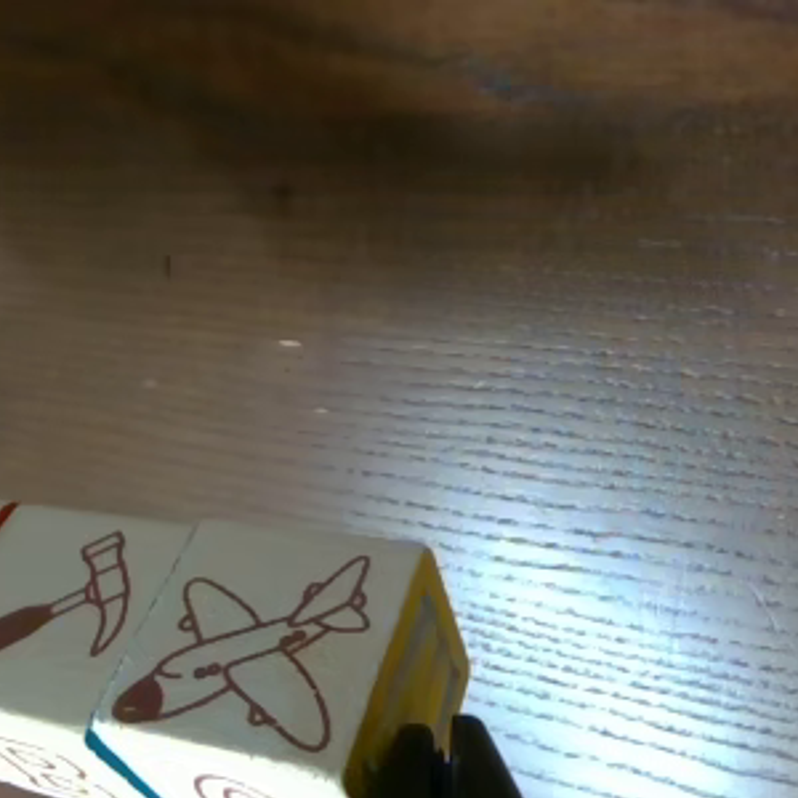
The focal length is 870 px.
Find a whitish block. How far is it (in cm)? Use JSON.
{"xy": [3, 679], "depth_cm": 9.8}
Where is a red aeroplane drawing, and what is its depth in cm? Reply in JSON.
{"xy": [240, 661], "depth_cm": 9.4}
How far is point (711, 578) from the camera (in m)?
0.186
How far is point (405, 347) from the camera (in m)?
0.196
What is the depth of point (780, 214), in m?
0.161
